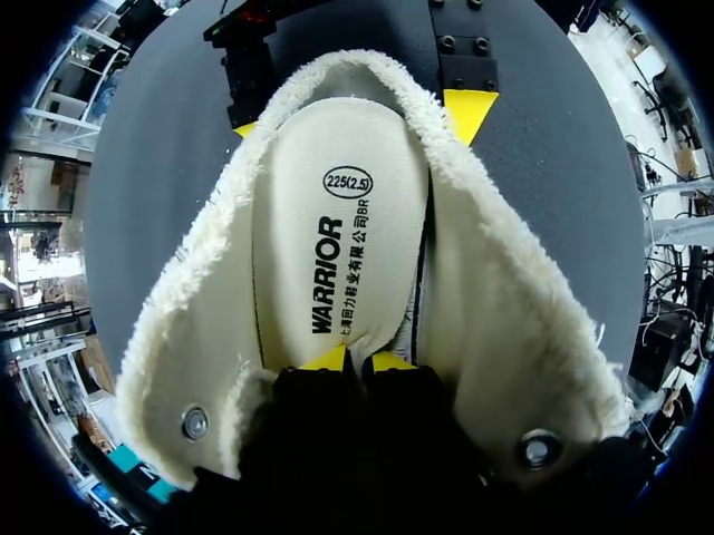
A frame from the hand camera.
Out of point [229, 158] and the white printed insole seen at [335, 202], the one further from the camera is point [229, 158].
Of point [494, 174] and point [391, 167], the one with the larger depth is point [494, 174].
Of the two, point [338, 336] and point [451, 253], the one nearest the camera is point [451, 253].
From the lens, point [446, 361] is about 7 centimeters away.
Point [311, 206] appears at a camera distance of 8 centimeters.
